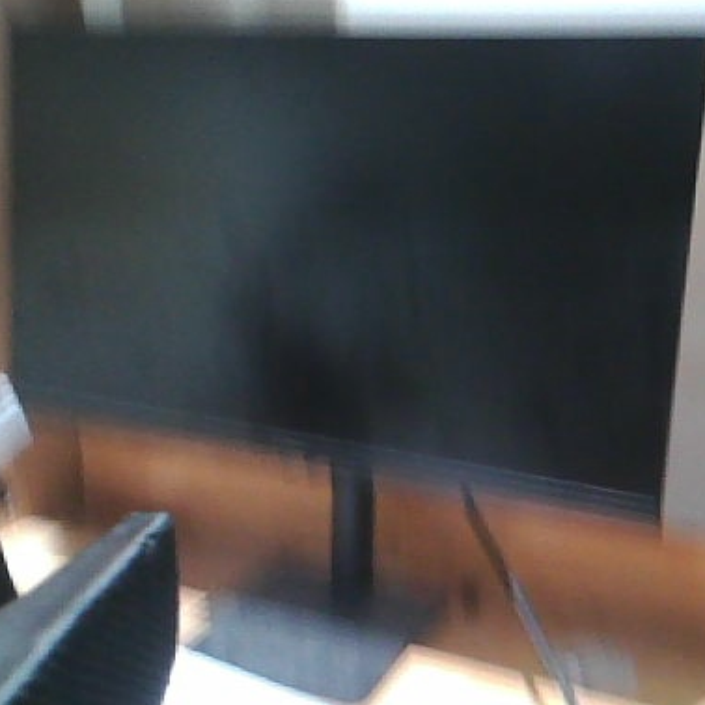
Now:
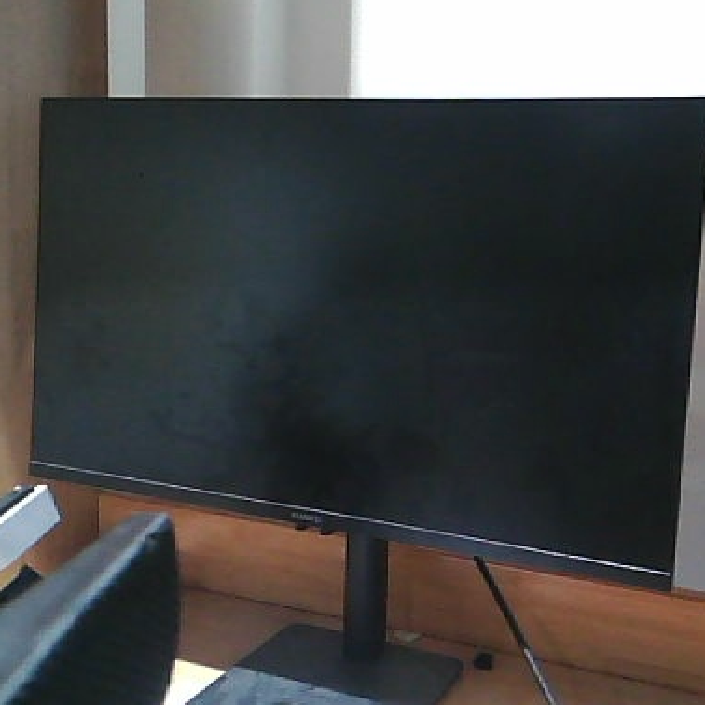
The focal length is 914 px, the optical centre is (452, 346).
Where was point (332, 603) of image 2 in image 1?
[319, 526]
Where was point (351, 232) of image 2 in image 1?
[335, 156]
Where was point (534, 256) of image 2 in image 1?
[524, 183]
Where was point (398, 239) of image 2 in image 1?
[383, 164]
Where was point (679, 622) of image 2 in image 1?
[663, 550]
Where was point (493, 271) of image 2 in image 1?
[482, 199]
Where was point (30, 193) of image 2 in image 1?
[1, 111]
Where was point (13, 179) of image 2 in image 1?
out of view
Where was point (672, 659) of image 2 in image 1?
[655, 586]
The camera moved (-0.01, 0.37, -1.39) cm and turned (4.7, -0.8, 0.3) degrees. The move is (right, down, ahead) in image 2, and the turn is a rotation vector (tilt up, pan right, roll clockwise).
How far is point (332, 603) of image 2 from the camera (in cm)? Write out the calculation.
In image 1: (319, 526)
Lens distortion: small
Corrected for the turn = (319, 526) rotated by (-4.7, 0.8, -0.3) degrees = (331, 606)
Shift in y = 606 − 603 = 3 px, too small to triangulate
Estimated depth ≈ 90.5 cm
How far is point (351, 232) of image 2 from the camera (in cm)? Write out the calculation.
In image 1: (335, 156)
Lens distortion: small
Corrected for the turn = (335, 156) rotated by (-4.7, 0.8, -0.3) degrees = (349, 234)
Shift in x = 349 − 351 = -2 px, too small to triangulate
Estimated depth ≈ 67.4 cm
